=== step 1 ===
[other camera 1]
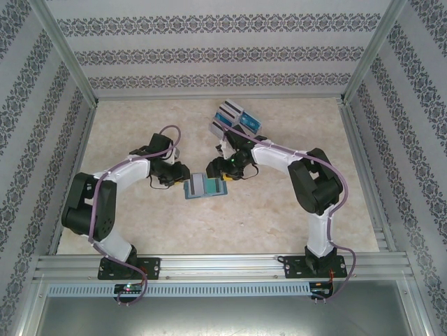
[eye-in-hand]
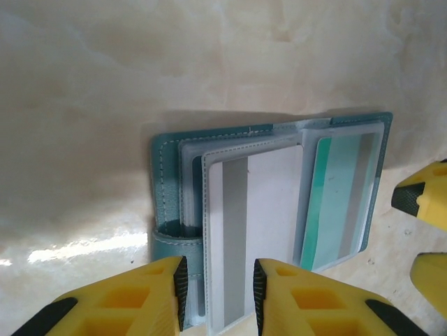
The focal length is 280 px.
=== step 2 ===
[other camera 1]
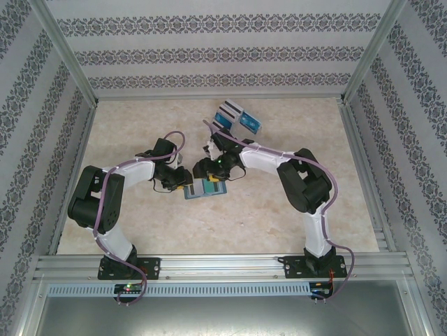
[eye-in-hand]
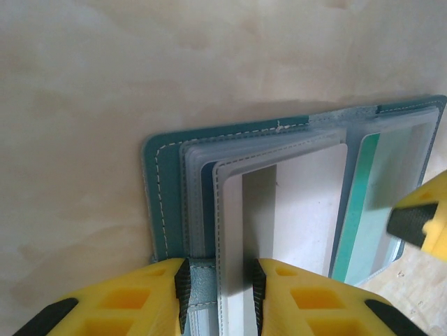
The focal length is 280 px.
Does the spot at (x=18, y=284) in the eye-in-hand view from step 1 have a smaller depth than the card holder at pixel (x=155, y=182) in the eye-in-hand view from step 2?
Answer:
No.
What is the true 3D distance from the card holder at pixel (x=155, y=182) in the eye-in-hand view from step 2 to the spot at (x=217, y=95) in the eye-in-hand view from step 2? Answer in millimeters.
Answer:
32 millimetres.
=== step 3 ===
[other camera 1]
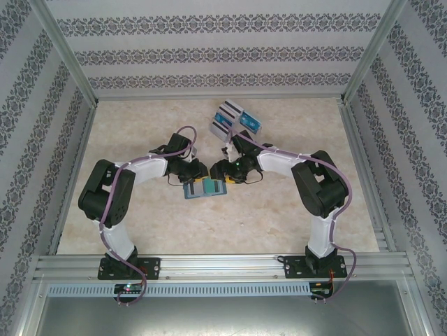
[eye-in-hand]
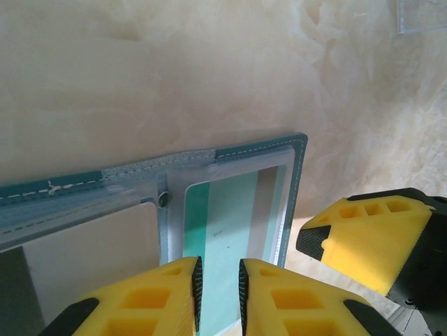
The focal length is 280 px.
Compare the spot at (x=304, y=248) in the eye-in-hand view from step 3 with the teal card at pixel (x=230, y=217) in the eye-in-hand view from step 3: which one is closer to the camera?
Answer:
The teal card at pixel (x=230, y=217) in the eye-in-hand view from step 3.
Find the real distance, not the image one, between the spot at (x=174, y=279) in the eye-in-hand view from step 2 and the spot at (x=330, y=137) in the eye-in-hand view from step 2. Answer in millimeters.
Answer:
70 millimetres.
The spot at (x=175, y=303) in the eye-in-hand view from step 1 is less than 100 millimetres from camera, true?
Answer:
Yes.
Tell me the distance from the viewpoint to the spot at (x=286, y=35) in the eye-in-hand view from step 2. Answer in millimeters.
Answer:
90 millimetres.
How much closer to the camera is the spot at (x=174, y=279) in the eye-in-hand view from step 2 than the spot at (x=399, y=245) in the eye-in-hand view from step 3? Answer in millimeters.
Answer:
62 millimetres.
